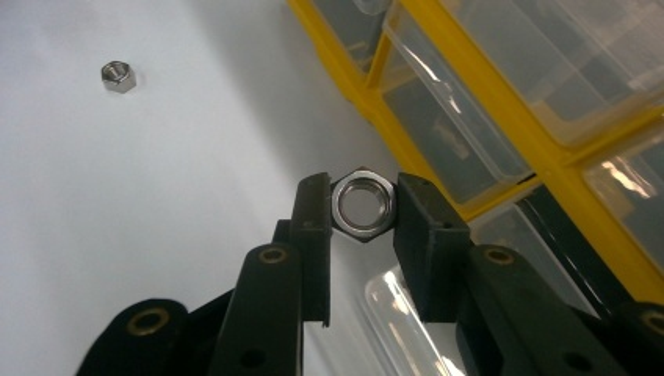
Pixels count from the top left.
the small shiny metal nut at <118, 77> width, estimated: 2 cm
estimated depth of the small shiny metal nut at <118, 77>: 27 cm
